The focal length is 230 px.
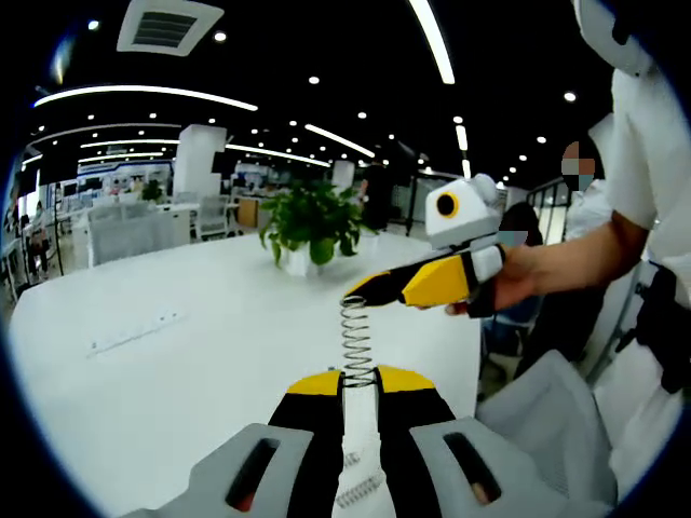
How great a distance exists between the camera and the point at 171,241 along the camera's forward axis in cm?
81.0

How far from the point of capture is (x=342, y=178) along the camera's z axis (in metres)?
5.48

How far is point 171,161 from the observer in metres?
3.94

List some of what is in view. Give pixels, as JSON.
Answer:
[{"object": "spring", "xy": [356, 338]}]

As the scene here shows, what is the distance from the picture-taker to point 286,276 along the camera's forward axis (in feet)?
2.35

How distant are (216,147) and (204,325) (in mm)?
5516

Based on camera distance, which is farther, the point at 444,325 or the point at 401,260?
the point at 401,260

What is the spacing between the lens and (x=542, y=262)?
19.4 centimetres

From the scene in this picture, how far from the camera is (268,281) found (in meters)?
0.66

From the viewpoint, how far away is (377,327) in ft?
1.66

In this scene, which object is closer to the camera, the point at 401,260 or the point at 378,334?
the point at 378,334

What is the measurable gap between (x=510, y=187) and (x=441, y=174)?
6.857 ft

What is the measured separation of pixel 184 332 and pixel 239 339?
125mm

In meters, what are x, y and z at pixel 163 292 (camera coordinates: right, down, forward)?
(-0.520, 0.080, 0.458)

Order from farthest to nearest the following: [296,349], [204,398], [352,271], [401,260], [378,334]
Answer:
[401,260] > [352,271] > [378,334] > [296,349] > [204,398]

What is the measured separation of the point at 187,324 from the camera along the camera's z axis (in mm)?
379

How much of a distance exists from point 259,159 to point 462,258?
6544 mm

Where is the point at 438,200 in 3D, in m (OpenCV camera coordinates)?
(0.086, -0.065, 0.219)
